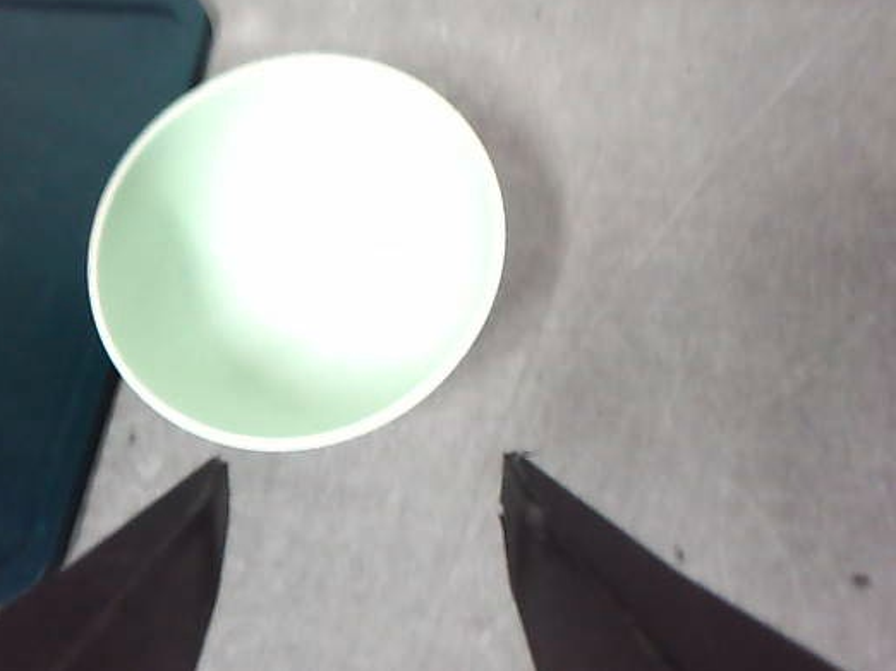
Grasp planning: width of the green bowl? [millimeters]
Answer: approximately 135 millimeters
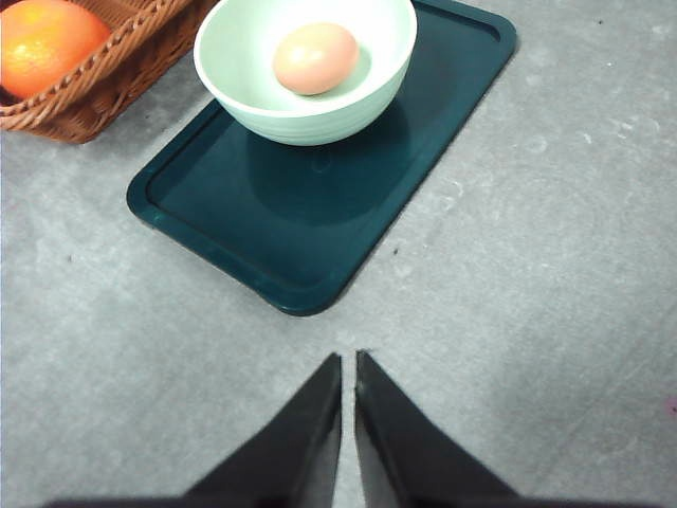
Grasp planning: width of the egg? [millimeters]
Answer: approximately 55 millimeters
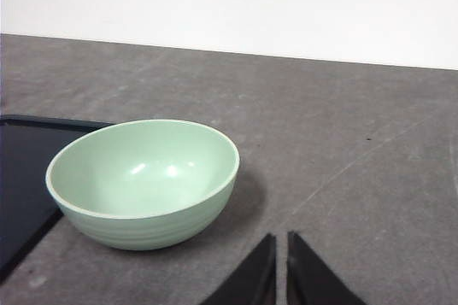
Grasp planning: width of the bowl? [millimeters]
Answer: approximately 122 millimeters
